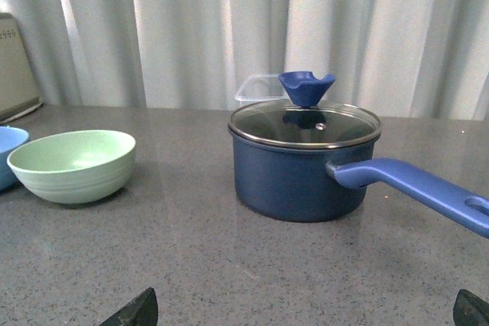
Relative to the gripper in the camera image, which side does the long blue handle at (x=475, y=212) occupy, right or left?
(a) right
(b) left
(a) right
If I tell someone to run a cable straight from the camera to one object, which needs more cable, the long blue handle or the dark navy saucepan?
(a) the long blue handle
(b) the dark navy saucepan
(b) the dark navy saucepan
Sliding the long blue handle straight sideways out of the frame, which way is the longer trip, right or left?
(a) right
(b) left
(b) left
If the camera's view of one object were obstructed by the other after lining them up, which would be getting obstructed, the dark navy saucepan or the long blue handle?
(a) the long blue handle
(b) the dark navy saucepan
(b) the dark navy saucepan
